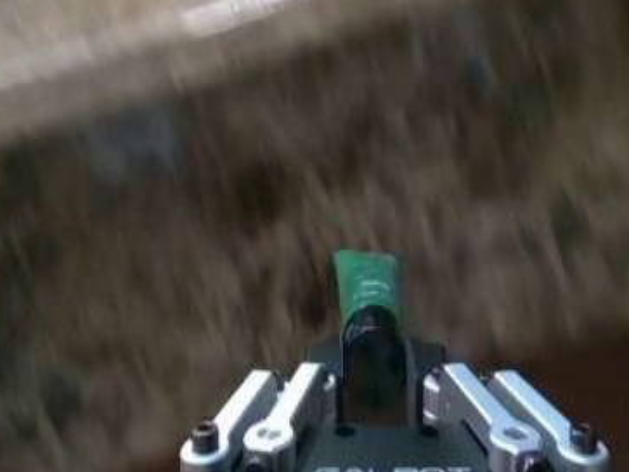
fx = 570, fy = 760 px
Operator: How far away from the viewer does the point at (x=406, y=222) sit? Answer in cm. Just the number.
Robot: 36.7
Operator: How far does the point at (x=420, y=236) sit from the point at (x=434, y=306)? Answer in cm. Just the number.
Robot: 4.0
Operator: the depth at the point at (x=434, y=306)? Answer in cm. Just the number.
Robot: 38.3
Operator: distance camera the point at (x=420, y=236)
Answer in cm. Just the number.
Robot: 36.8
